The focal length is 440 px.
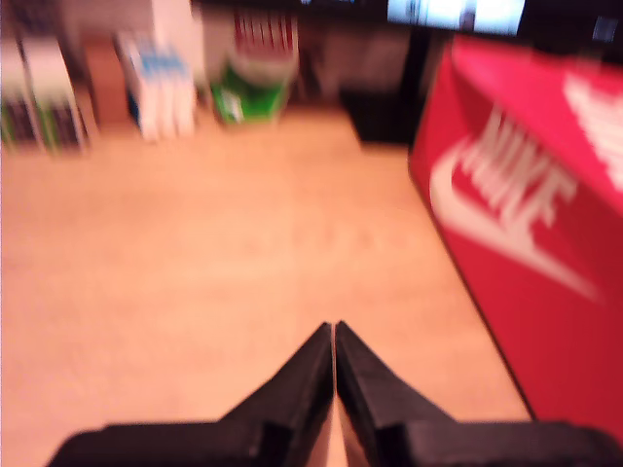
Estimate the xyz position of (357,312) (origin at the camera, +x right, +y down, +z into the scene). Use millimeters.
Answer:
(24, 49, 306)

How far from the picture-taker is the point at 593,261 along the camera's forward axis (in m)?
0.223

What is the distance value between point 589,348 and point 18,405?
29.5 cm

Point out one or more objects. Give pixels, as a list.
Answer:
- shoebox (526, 215)

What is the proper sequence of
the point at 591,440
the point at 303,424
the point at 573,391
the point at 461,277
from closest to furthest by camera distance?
1. the point at 591,440
2. the point at 303,424
3. the point at 573,391
4. the point at 461,277

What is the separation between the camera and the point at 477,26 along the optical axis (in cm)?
44.4

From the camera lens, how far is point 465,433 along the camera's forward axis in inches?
2.18

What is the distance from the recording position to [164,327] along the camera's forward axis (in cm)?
27.7

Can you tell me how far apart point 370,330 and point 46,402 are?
0.622ft

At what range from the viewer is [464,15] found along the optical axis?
17.14 inches

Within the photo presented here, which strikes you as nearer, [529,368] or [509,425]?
[509,425]

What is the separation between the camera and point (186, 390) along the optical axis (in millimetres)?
241

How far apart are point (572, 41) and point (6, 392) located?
0.571 meters

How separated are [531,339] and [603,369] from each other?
51 millimetres

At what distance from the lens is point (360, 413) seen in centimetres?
8.6

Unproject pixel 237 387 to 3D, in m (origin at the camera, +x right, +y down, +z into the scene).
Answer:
(-0.048, 0.081, 0.246)

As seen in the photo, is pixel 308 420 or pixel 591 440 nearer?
pixel 591 440

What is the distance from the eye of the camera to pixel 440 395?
0.257m
